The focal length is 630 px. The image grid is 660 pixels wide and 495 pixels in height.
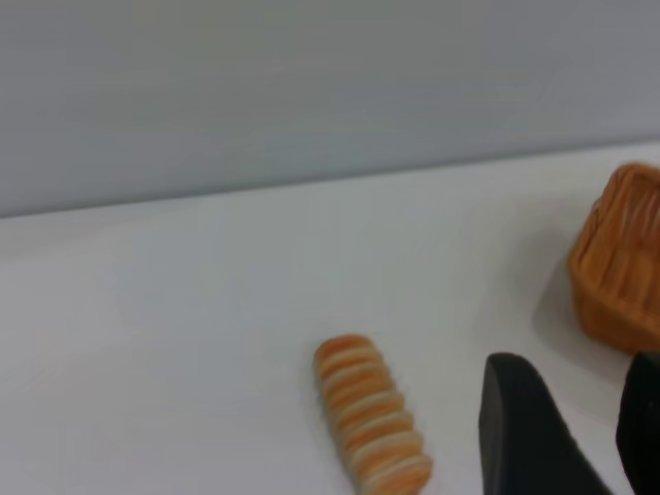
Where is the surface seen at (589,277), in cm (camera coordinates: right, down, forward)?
(22.3, 2.0, 56.4)

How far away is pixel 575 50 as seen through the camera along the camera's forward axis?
27.32 inches

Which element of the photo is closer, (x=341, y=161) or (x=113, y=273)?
(x=113, y=273)

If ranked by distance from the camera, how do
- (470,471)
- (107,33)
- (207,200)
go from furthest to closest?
(207,200)
(107,33)
(470,471)

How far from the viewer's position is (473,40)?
2.142ft

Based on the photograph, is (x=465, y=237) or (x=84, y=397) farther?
(x=465, y=237)

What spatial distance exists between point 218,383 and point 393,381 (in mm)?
153

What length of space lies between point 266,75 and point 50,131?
220 mm

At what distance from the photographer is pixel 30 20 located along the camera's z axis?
21.08 inches

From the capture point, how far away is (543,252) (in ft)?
2.209

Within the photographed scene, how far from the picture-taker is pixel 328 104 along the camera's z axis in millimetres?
680

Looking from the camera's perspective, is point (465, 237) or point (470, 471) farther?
point (465, 237)

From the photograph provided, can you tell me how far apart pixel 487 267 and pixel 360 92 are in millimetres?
229

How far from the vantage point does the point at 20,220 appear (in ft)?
2.230

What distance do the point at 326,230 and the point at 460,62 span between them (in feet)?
0.746

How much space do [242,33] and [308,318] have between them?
0.274 metres

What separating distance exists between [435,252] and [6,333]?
421mm

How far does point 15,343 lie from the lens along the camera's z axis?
0.573 m

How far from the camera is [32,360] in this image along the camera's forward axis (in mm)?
562

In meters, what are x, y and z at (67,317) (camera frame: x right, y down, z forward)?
(-0.252, 0.058, 0.596)

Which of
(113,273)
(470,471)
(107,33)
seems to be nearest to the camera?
(470,471)

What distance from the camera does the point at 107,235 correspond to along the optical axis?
671 millimetres

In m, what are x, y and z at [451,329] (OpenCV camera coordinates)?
(0.108, 0.071, 0.600)
